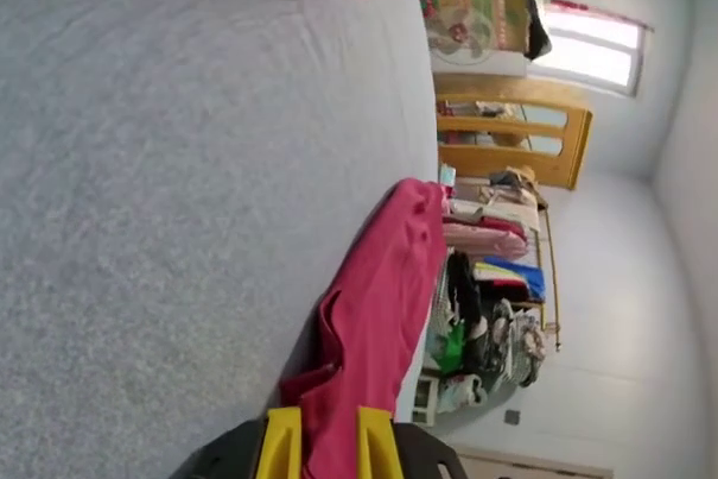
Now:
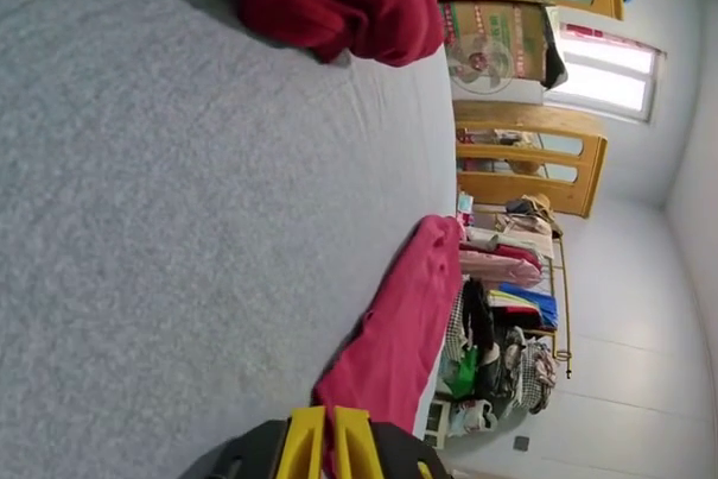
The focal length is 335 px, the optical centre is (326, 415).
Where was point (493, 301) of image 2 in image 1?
[479, 274]
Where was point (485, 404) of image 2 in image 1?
[475, 379]
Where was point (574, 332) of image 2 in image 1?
[563, 304]
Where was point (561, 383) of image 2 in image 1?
[551, 356]
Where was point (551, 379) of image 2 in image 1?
[540, 352]
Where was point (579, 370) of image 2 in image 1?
[568, 342]
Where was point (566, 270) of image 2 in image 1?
[553, 242]
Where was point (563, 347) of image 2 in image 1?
[551, 320]
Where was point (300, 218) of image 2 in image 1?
[222, 160]
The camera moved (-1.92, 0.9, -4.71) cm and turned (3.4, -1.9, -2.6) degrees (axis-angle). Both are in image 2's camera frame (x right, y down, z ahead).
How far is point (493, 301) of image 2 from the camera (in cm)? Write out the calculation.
Match in image 1: (479, 274)
Lens distortion: too large to triangulate
Estimated depth ~ 185.9 cm
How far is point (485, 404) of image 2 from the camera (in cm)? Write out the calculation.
Match in image 1: (475, 379)
Lens distortion: too large to triangulate
Estimated depth ~ 193.9 cm
